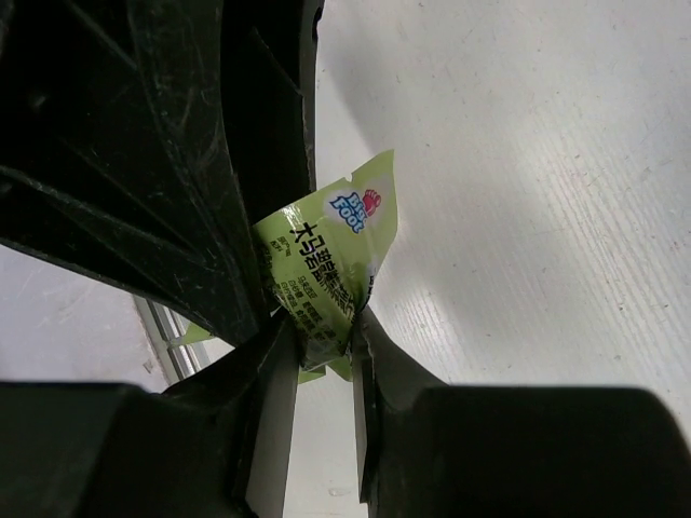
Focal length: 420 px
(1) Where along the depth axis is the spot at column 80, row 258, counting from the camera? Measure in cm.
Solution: ~10.5 cm
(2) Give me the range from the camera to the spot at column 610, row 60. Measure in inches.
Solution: ~7.4 in
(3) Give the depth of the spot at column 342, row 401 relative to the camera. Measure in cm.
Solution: ~26.0 cm
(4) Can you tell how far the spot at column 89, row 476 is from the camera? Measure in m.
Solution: ~0.030 m
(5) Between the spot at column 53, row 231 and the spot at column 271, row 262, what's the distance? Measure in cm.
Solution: ~5.3 cm
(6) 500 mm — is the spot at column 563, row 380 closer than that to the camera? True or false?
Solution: True
